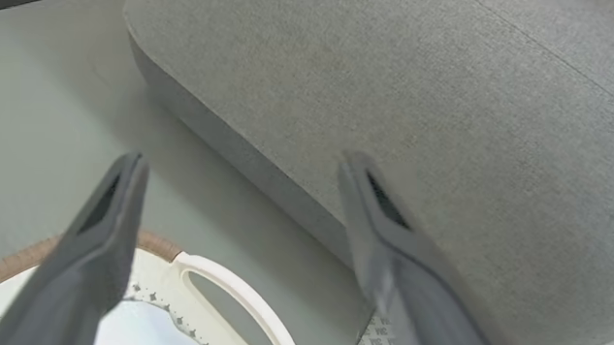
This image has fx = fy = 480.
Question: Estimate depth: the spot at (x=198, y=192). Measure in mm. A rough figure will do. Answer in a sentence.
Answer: It's roughly 542mm from the lens.

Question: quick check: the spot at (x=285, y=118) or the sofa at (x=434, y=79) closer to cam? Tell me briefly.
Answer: Closer: the sofa at (x=434, y=79)

